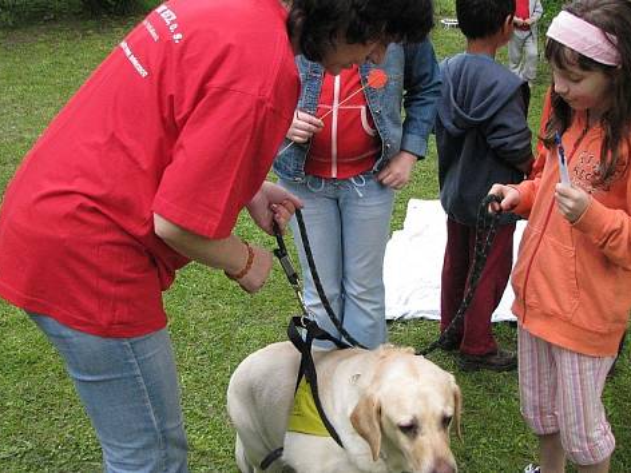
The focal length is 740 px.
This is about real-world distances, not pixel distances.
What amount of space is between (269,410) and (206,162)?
4.17 feet

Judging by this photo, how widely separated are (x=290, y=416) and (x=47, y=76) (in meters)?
7.81

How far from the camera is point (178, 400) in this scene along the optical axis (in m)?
2.14

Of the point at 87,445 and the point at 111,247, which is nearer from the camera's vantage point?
the point at 111,247

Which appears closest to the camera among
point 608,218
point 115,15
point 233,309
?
point 608,218

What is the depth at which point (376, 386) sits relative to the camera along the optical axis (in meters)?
2.29

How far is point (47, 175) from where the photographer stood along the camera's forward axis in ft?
5.86

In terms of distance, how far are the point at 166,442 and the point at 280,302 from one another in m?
2.37

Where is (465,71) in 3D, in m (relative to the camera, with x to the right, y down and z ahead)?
(0.68, -0.75, 3.35)

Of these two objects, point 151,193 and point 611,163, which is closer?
point 151,193

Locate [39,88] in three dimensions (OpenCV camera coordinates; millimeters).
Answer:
(-3168, -1698, 8704)

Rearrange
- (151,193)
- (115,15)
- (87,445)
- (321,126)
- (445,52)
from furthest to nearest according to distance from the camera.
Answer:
(115,15) > (445,52) > (87,445) > (321,126) > (151,193)

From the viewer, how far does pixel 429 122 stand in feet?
10.3

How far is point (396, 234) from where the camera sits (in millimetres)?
5224

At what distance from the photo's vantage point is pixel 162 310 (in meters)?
1.95

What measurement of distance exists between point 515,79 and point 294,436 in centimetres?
185

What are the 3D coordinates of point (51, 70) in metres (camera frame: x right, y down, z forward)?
(-3.29, -2.08, 9.44)

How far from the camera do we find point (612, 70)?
224 cm

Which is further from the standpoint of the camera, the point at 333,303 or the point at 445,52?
the point at 445,52

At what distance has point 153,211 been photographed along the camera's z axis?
1673 mm

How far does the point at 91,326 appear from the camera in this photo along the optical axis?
1.84 meters

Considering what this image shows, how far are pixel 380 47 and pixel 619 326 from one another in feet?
4.14

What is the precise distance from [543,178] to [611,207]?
0.30 meters
